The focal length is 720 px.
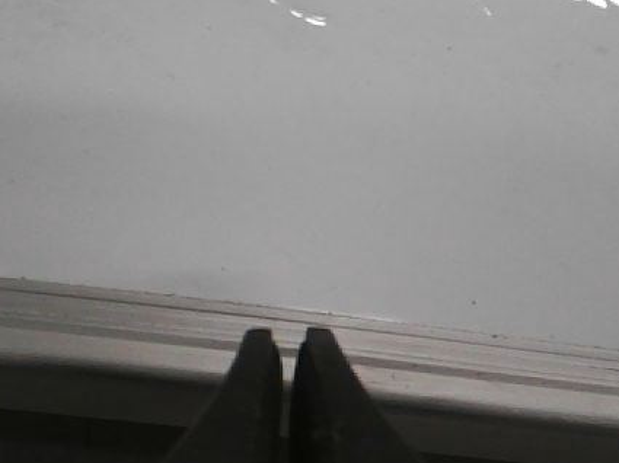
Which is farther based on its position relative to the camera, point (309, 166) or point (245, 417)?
point (309, 166)

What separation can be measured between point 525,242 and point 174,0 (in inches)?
4.18

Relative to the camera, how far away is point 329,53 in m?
0.177

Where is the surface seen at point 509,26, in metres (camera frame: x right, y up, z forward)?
(0.051, 0.053, 0.183)

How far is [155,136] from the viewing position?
174 mm

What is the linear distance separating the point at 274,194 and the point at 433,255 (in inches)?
1.67

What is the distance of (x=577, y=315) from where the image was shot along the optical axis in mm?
184

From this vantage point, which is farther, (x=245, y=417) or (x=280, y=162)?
(x=280, y=162)

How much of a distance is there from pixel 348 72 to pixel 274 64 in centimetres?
1.9

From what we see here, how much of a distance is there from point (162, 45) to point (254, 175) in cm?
3.9

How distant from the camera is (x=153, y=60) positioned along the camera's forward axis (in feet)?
0.567

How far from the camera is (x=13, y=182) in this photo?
0.557ft

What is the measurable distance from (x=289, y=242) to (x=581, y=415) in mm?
78

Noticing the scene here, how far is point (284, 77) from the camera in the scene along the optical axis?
176 mm

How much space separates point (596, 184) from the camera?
18.5 centimetres

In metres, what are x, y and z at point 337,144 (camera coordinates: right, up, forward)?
(0.007, 0.022, 0.178)

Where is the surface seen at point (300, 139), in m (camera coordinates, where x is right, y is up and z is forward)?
(-0.002, 0.023, 0.177)

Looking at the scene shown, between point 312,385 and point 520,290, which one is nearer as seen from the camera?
point 312,385

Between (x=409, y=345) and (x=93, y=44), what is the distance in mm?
106

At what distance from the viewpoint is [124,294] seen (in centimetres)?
17.2

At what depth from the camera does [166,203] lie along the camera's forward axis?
0.174 meters
